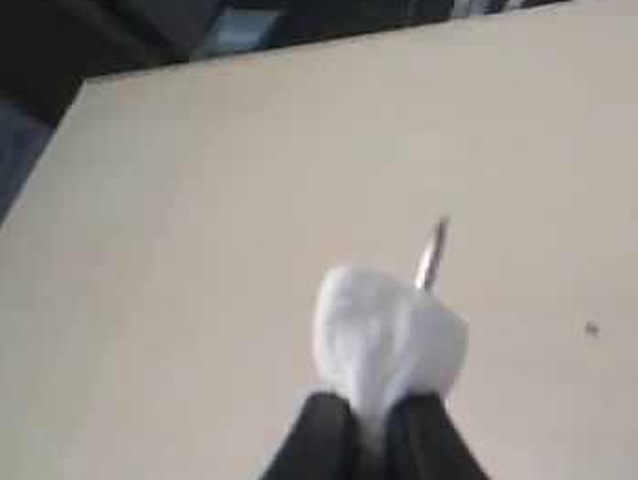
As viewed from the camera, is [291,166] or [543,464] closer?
[543,464]

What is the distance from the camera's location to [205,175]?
0.659 meters

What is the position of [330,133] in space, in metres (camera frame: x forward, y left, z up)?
(0.574, -0.007, 0.068)

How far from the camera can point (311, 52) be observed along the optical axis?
638mm

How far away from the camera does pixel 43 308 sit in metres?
0.732

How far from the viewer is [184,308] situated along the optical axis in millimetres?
592

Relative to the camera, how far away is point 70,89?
6.155 ft

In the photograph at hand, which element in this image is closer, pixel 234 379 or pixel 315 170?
pixel 234 379

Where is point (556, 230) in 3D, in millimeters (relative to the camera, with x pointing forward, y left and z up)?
(409, -109, 4)

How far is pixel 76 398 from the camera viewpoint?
632mm

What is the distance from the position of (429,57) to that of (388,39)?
0.158ft

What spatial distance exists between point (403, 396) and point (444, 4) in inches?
32.16

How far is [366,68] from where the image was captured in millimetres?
579

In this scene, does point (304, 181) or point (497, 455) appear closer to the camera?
point (497, 455)

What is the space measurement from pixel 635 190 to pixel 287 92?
11.92 inches

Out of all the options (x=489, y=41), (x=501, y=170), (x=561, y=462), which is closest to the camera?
(x=561, y=462)

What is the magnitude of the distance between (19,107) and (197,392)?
4.141 ft

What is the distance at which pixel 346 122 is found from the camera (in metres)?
0.568

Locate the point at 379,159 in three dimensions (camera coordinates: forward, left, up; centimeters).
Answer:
(52.6, -3.5, 4.7)

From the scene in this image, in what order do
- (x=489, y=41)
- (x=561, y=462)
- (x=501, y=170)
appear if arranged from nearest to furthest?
(x=561, y=462) < (x=501, y=170) < (x=489, y=41)

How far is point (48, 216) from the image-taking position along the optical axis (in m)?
0.814

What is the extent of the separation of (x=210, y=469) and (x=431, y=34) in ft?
0.935

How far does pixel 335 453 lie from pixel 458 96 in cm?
42.6
